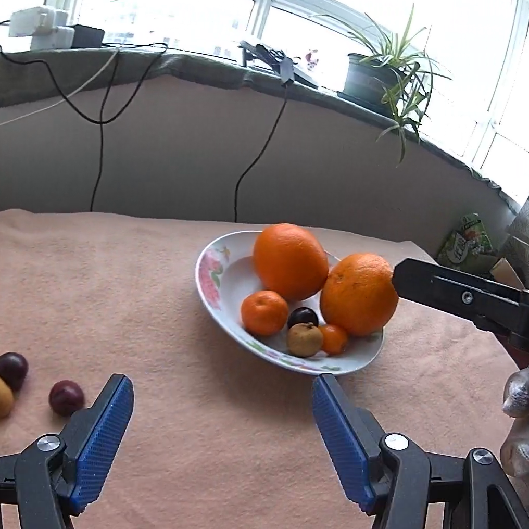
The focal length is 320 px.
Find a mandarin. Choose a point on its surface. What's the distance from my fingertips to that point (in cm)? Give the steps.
Where the fingertips would meet: at (221, 379), depth ≈ 13.1 cm
Mandarin: at (264, 313), depth ≈ 24.3 cm
Ahead = object depth - fingertip depth = 24.3 - 13.1 = 11.2 cm
Right of the fingertips ≈ 3.3 cm
Down from the fingertips ≈ -2.2 cm
Distance = √(ahead² + right² + down²) = √(11.2² + 3.3² + (-2.2)²) = 11.9 cm
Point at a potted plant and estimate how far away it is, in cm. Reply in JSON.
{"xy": [379, 74], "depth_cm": 44.7}
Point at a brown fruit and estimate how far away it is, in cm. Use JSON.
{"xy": [304, 339], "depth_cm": 23.5}
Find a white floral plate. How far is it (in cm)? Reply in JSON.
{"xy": [213, 282], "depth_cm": 27.0}
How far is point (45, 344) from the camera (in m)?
0.21
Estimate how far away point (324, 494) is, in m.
0.17
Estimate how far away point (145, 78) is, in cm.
36.0
